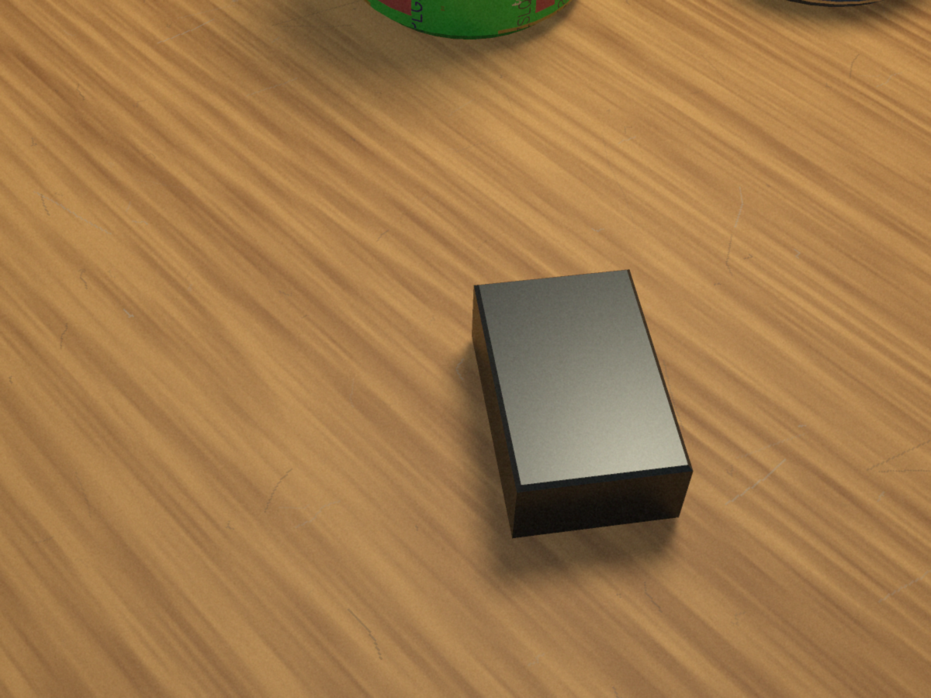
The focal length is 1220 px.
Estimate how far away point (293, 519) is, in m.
0.277
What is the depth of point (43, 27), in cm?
38.4
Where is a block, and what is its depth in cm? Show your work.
Location: (577, 404)
Edge pixels: (557, 277), (606, 526)
Size in pixels = sqrt((606 - 557)^2 + (526 - 277)^2) = 254 px
True size: about 6.1 cm
Depth = focal length * true size / size in pixels = 1220 * 6.1 / 254 = 29.3 cm
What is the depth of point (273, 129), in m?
0.357
